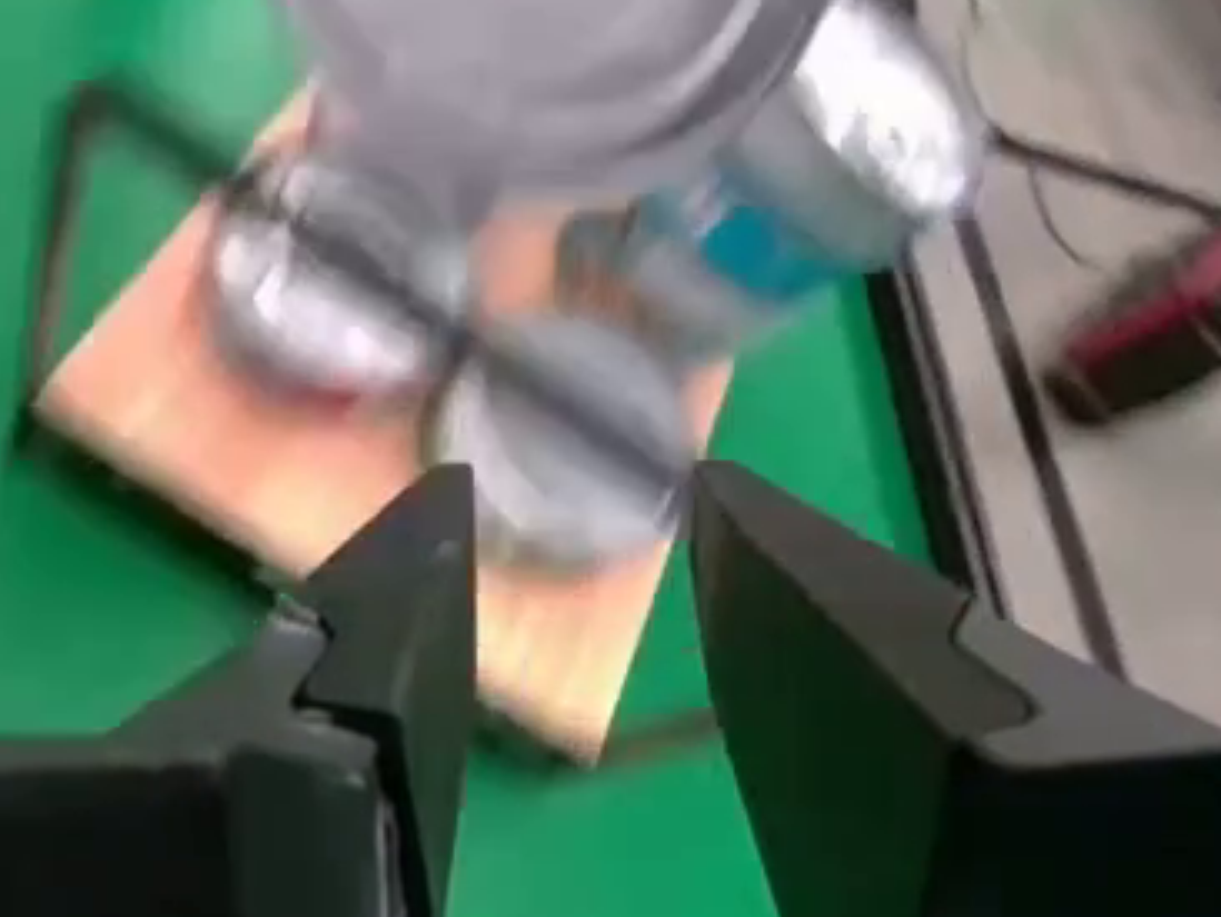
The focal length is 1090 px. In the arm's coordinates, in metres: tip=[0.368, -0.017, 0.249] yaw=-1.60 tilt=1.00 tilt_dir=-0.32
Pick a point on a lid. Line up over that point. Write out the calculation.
Lid: pixel (582, 508)
Going straight down, the gripper lands at: (145, 856)
Offset right in the image ≈ 0.100 m
Offset up in the image ≈ 0.091 m
Image right, in the arm's axes = (cos(yaw), sin(yaw)) = (cos(-1.60), sin(-1.60)) = (-0.029, -1.000)
Image up, in the arm's axes = (-sin(yaw), cos(yaw)) = (1.000, -0.029)
Move = offset right · image right + offset up · image up = 0.100 · (-0.029, -1.000) + 0.091 · (1.000, -0.029) = (0.088, -0.103) m
Goal = tip + move = (0.368, -0.017) + (0.088, -0.103) = (0.456, -0.120) m
Length of the move = √(0.088² + (-0.103)²) = 0.135 m
Lined up already (within 0.02 m)? 0.135 ≥ 0.02, so no
